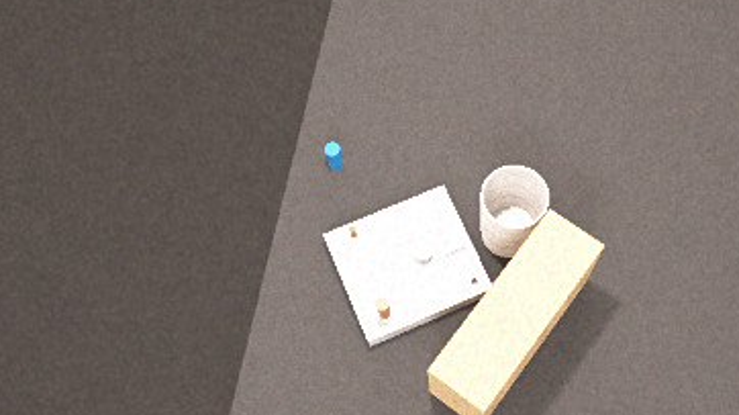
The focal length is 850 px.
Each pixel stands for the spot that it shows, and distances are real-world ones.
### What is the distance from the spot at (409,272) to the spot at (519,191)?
0.16 meters

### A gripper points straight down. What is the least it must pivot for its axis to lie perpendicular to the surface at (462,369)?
0 degrees

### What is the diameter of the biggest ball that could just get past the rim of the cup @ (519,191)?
0.07 meters

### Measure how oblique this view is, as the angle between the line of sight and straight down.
23 degrees

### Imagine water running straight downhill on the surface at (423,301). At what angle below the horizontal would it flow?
1 degree

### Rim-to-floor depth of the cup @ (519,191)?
0.10 meters

